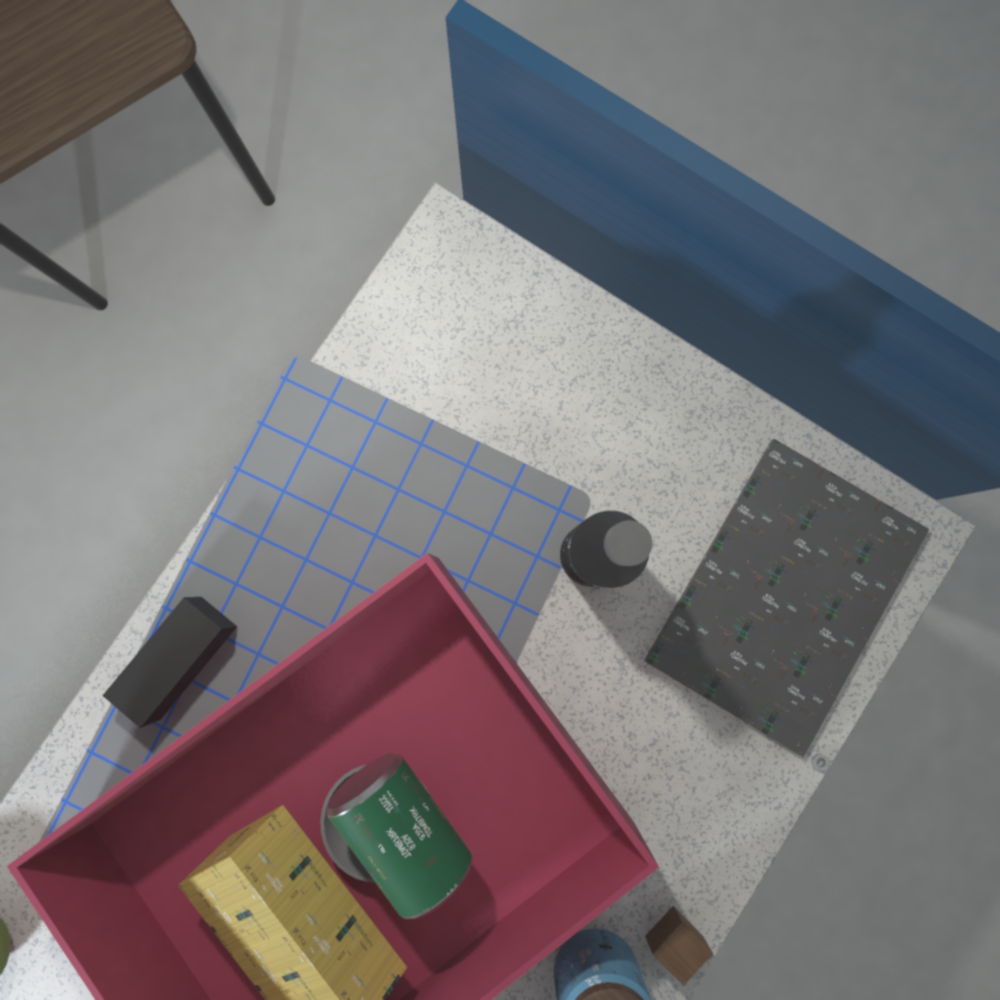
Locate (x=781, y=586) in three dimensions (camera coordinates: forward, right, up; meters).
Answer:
(0.764, 0.260, -0.080)

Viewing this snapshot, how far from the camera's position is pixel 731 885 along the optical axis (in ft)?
2.449

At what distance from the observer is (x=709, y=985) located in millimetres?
1464

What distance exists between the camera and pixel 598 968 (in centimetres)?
66.2

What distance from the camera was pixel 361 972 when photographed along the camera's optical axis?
656mm

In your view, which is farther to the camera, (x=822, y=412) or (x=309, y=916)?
(x=822, y=412)

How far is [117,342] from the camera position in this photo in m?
1.583

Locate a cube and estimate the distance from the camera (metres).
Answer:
[678, 945], 0.706 metres

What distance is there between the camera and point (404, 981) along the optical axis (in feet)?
2.412

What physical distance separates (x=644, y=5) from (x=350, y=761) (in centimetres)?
157.9

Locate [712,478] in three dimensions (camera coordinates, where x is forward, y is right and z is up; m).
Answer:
(0.784, 0.202, 0.020)

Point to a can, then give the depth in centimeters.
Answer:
(400, 836), 64.2 centimeters

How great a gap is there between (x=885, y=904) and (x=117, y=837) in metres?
1.335

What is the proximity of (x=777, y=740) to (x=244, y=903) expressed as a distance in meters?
0.474

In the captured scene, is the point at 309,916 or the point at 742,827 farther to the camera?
the point at 742,827

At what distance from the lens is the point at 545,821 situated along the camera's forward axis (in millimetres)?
749

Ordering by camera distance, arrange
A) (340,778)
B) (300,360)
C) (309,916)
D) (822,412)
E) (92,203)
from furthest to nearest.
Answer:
(92,203)
(822,412)
(300,360)
(340,778)
(309,916)

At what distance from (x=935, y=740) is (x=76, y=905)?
4.652 ft

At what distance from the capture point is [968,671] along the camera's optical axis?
1519 mm
